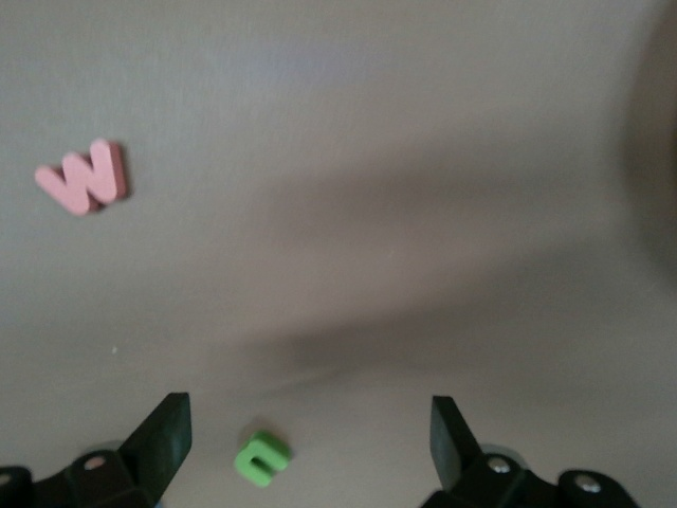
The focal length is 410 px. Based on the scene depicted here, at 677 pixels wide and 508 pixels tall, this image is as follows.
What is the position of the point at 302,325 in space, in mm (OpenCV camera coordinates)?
(-19, 34, 200)

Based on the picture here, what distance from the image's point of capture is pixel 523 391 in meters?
0.211

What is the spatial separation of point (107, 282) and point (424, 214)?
15.3 cm

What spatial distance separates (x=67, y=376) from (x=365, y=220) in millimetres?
172

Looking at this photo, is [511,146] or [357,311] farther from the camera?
[357,311]

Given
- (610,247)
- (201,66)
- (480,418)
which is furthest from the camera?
(480,418)

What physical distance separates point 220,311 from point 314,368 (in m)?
0.055

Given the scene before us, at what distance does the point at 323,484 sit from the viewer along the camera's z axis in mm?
227

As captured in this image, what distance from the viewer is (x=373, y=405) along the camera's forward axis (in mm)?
213

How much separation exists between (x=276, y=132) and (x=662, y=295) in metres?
0.199

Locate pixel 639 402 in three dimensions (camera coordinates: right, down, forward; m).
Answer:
(0.156, 0.077, 0.212)

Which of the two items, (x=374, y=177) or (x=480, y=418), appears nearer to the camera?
(x=374, y=177)

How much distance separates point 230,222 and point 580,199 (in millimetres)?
159

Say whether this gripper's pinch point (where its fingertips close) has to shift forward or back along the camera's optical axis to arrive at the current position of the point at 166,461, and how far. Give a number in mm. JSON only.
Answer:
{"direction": "back", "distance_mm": 35}

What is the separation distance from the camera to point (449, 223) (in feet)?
0.615

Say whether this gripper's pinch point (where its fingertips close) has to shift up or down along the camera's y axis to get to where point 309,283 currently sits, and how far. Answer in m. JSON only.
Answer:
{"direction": "up", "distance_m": 0.047}

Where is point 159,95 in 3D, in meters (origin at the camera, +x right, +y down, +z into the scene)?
(-0.077, -0.068, 0.172)

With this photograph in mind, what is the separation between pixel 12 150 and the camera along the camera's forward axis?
178 mm

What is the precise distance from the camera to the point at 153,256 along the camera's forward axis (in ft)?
0.626

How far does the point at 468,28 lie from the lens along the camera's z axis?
166 millimetres

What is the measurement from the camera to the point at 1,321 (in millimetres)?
200

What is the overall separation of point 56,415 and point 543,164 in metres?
0.273

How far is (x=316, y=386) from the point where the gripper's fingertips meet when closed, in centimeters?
4.6

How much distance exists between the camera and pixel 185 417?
0.478ft

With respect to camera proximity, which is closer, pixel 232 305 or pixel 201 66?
pixel 201 66

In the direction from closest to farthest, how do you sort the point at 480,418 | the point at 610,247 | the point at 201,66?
the point at 201,66 → the point at 610,247 → the point at 480,418

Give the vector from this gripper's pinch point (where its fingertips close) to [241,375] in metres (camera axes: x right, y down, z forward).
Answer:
(-0.040, 0.001, 0.044)
